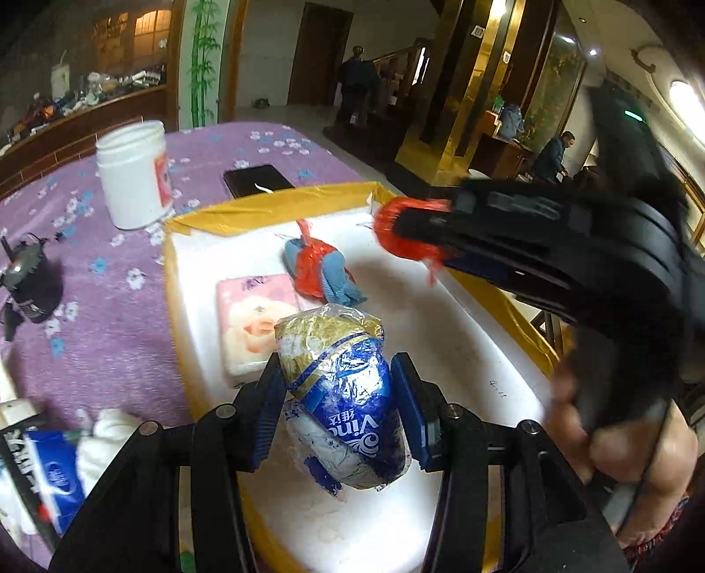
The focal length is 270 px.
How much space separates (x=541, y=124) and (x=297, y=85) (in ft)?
11.546

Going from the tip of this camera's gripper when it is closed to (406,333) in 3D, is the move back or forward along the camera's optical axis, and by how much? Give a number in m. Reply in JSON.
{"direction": "forward", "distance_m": 0.076}

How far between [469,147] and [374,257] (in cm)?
198.5

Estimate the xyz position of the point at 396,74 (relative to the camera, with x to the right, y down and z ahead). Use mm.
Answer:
(689, -2578, 2456)

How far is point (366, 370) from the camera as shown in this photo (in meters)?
0.097

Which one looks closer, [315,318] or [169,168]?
[315,318]

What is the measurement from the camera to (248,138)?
450 mm

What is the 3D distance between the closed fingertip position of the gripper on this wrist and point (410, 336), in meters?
0.094

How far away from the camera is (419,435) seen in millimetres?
69

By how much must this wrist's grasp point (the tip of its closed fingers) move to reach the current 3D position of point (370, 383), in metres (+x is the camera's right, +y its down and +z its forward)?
(0.012, 0.000, -0.035)

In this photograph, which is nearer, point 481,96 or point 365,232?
point 365,232

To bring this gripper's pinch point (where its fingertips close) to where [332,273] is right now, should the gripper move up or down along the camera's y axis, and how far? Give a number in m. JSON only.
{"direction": "up", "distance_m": 0.046}

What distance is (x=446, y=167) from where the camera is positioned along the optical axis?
67.91 inches

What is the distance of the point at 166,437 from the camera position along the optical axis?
0.211ft

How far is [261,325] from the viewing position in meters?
0.159

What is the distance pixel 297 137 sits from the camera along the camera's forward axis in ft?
1.583

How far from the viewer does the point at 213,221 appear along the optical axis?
21.4 cm

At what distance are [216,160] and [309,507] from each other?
1.470 ft

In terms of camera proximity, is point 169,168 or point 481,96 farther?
point 481,96

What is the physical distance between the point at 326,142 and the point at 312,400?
9.351 feet

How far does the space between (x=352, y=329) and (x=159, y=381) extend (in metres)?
0.134

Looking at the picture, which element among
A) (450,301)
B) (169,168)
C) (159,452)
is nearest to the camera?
(159,452)

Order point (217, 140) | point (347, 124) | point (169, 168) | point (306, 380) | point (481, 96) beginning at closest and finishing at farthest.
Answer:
point (306, 380) < point (169, 168) < point (217, 140) < point (481, 96) < point (347, 124)

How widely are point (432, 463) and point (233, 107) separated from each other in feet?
4.064

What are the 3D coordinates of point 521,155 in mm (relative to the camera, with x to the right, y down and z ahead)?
(1841, -1348, 2046)

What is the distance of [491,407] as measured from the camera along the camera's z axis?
0.560 ft

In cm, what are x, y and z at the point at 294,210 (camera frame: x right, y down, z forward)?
(-4.3, -7.7, 25.7)
